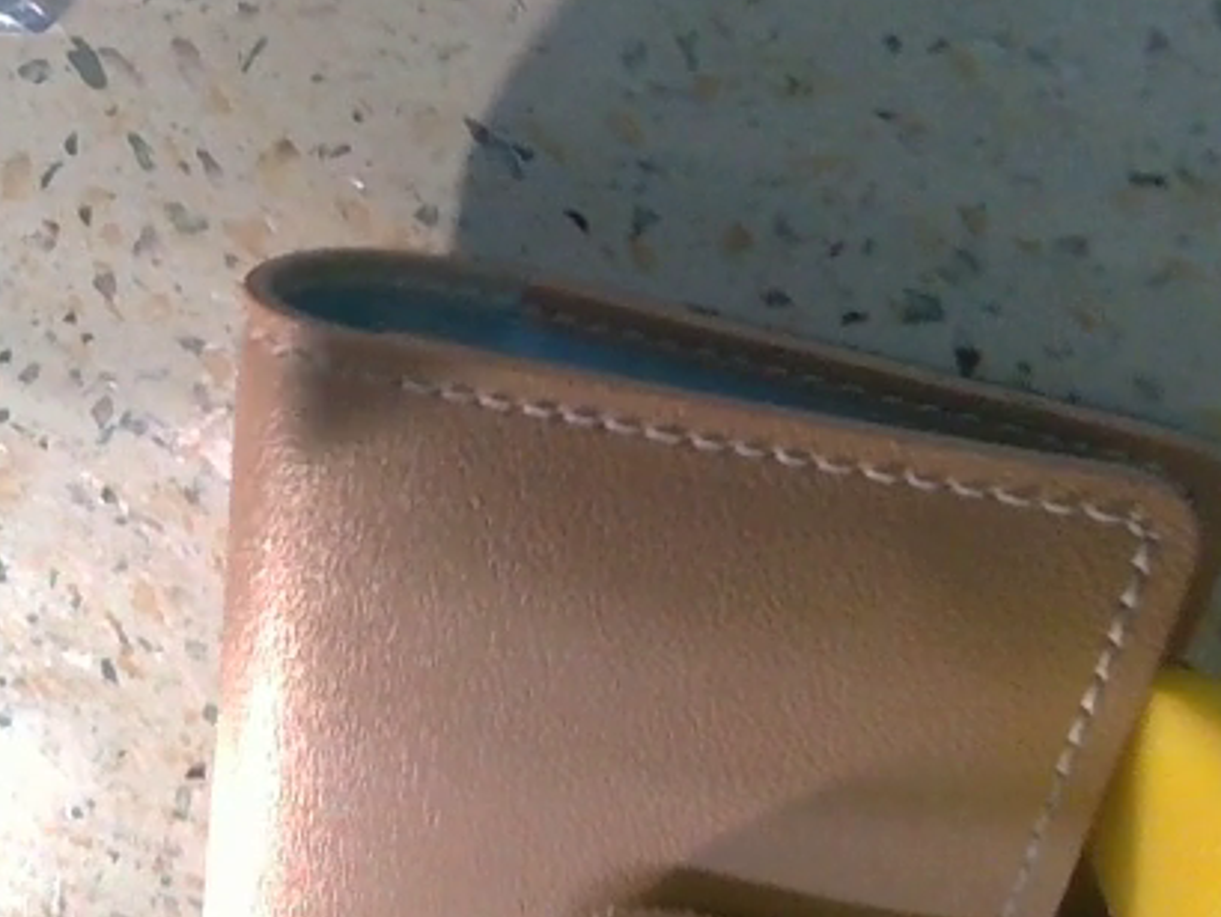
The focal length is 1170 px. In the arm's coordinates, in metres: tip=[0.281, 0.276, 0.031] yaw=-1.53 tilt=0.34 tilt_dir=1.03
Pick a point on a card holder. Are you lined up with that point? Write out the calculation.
Card holder: at (683, 674)
Spot straight below the gripper: (495, 730)
Gap right in the image ~ 0.015 m
Gap up in the image ~ 0.008 m
Image right, in the arm's axes = (cos(yaw), sin(yaw)) = (cos(-1.53), sin(-1.53)) = (0.041, -0.999)
Image up, in the arm's axes = (-sin(yaw), cos(yaw)) = (0.999, 0.041)
Move = gap right * image right + gap up * image up = 0.015 * (0.041, -0.999) + 0.008 * (0.999, 0.041) = (0.009, -0.015) m
New position = tip + move = (0.281, 0.276) + (0.009, -0.015) = (0.290, 0.261) m
Length of the move = sqrt(0.009**2 + (-0.015)**2) = 0.017 m
Lined up (within 0.02 m)? 0.017 < 0.02, so yes
